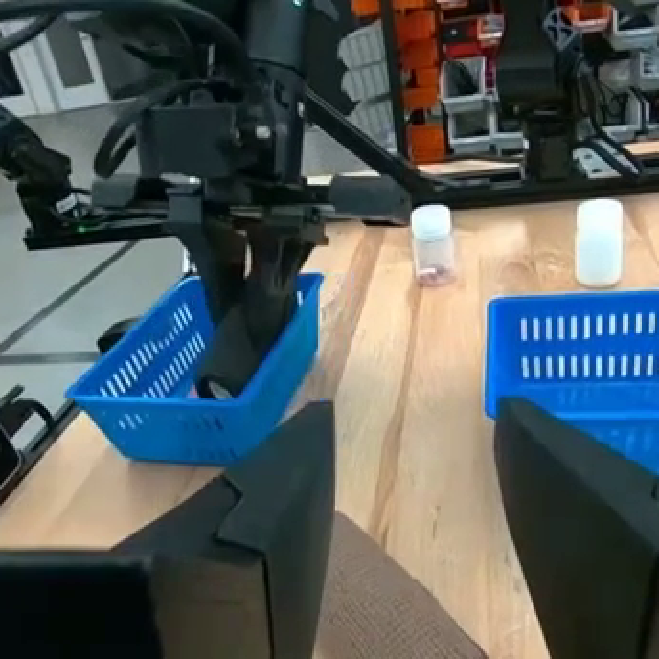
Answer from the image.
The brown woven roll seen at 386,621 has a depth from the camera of 23cm.
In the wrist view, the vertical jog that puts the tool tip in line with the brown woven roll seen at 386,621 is 13cm down.
